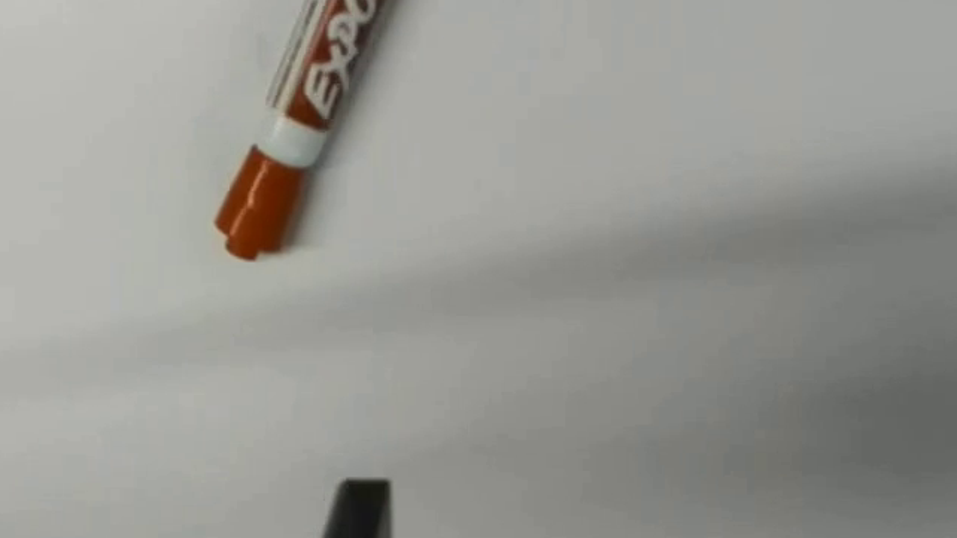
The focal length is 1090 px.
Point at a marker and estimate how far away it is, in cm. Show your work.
Location: (325, 58)
Opposite edges: (290, 33), (364, 66)
Apparent size = sqrt((364 - 290)**2 + (66 - 33)**2) = 81 px
Physical size ~ 1.9 cm
Depth = focal length * physical size / apparent size = 1090 * 1.9 / 81 = 25.6 cm
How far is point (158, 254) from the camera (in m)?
0.294
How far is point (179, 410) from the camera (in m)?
0.312
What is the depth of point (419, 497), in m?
0.322
